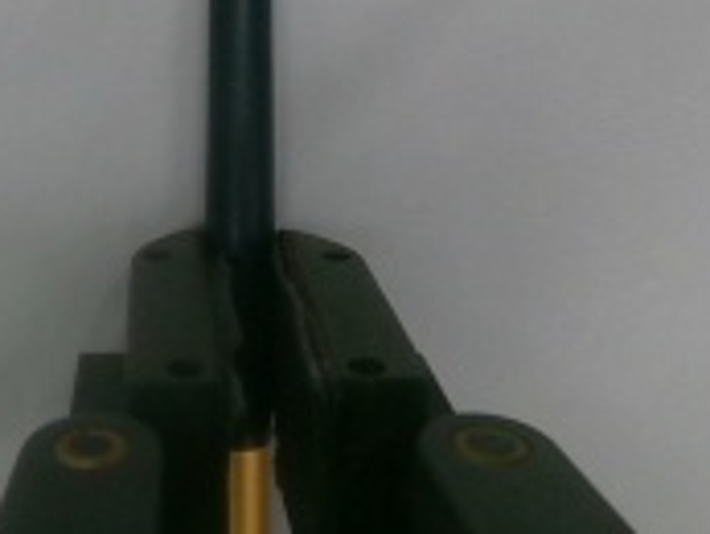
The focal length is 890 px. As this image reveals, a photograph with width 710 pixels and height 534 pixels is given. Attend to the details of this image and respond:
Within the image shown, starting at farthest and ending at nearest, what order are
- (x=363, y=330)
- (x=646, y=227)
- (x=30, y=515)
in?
(x=646, y=227) > (x=363, y=330) > (x=30, y=515)

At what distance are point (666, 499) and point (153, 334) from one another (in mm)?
82

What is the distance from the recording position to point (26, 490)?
60 millimetres

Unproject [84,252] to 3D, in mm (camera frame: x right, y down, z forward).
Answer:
(-32, -2, 102)

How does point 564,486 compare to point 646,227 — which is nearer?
point 564,486

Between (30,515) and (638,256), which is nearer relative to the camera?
(30,515)

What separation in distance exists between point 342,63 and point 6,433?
6.0 centimetres

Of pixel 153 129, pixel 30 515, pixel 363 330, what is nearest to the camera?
pixel 30 515

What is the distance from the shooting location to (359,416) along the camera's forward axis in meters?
0.074

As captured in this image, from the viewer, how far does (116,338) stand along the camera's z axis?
10.4 cm

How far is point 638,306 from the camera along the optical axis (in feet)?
0.405

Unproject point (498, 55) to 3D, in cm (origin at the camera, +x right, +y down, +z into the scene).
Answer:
(1.7, -2.6, 11.3)

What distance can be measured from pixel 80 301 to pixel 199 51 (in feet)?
0.108

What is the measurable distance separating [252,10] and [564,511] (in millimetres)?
63

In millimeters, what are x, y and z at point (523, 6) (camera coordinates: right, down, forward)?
(19, -32, 114)

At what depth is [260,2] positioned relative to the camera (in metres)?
0.102

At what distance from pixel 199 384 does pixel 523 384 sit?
6.0 centimetres

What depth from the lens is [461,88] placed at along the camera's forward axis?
0.113 metres

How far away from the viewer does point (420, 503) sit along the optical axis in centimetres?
7.2

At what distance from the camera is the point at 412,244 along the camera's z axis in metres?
0.114

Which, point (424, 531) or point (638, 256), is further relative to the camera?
point (638, 256)

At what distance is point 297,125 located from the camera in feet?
0.352

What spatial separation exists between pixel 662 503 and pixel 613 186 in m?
0.043
